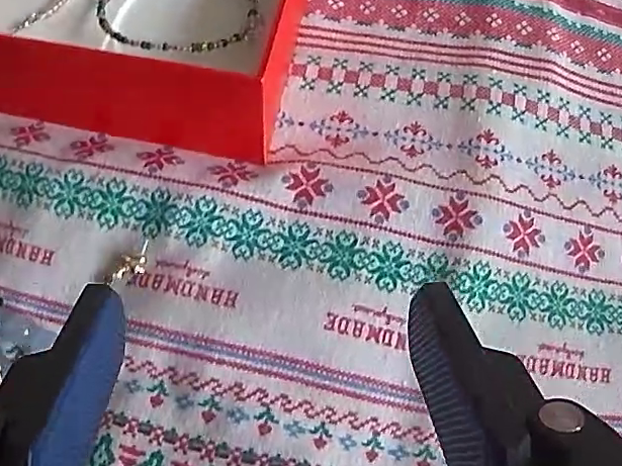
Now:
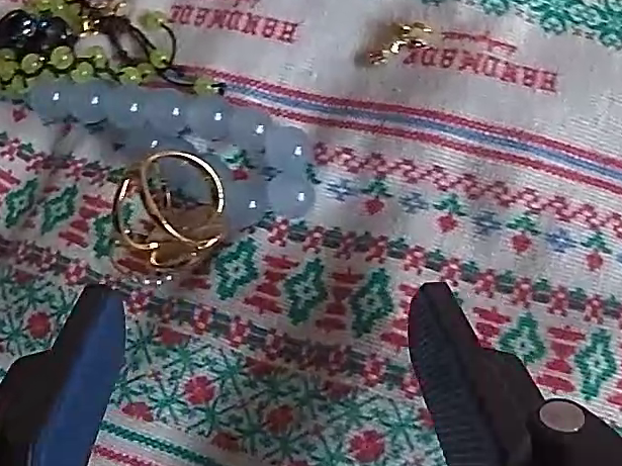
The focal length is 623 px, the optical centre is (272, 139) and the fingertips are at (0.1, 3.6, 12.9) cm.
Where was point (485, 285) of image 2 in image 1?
[181, 445]
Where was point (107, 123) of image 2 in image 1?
out of view
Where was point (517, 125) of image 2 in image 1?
[204, 333]
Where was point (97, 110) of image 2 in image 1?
out of view
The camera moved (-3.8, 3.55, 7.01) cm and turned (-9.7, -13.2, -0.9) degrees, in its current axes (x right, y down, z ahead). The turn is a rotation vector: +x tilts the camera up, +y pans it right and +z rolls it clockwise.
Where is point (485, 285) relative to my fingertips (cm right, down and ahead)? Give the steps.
Same point in image 1: (181, 445)
Lens distortion: too large to triangulate
Estimated depth ≈ 14.3 cm
Right of the camera ≈ 5.2 cm
Down from the camera ≈ 3.6 cm
From the fingertips = (right, down, depth) - fingertips = (5.2, 3.6, 14.3) - (0.1, 3.6, 12.9) = (5.1, 0.0, 1.4) cm
Between the fingers? no
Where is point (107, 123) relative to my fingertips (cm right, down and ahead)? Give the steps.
Same point in image 1: out of view, so can't triangulate
Estimated depth ≈ 18.1 cm
Right of the camera = (x - centre x) * depth / focal length = (107 - 272) * 18.1 / 623 = -4.8 cm
Down from the camera = (y - centre y) * depth / focal length = (123 - 139) * 18.1 / 623 = -0.5 cm
From the fingertips = (right, down, depth) - fingertips = (-4.8, -0.5, 18.1) - (0.1, 3.6, 12.9) = (-4.9, -4.1, 5.2) cm
Between the fingers? no
